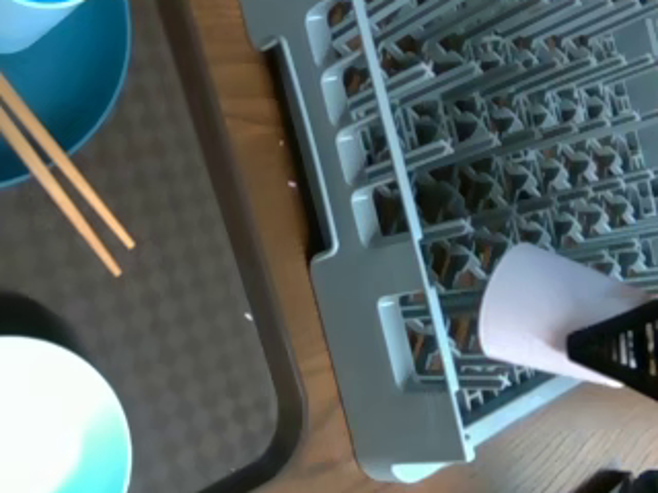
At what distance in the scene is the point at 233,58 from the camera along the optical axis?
1.524 feet

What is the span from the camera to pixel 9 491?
1.068ft

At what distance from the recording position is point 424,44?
56.3cm

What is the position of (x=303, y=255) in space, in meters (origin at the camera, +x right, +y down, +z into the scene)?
(-0.019, 0.007, 0.474)

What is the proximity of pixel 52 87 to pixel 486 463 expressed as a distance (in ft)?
1.439

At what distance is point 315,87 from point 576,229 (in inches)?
13.33

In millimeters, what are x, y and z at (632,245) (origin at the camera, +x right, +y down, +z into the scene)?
(313, 0, 707)

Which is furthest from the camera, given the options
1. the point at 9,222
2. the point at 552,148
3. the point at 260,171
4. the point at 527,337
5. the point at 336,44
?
the point at 552,148

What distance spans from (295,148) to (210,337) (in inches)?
6.04

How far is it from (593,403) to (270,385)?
1.259 feet

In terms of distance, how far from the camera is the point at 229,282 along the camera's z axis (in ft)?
1.412

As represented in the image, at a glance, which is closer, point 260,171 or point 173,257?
point 173,257

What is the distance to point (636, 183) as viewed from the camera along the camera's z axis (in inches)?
28.60

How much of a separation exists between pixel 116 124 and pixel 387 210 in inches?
6.98

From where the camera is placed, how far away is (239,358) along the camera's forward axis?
0.427 meters

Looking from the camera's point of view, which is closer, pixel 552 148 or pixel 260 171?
pixel 260 171

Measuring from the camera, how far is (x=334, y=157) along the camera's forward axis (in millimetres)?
436

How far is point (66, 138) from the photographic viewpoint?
1.110 ft

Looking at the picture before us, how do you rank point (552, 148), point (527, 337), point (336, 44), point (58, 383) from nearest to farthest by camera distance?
point (58, 383) → point (527, 337) → point (336, 44) → point (552, 148)

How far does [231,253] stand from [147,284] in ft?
0.205

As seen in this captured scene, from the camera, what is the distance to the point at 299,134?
0.473 meters

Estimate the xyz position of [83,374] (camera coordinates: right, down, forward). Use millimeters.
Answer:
(-122, 64, 323)

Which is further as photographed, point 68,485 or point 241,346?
point 241,346
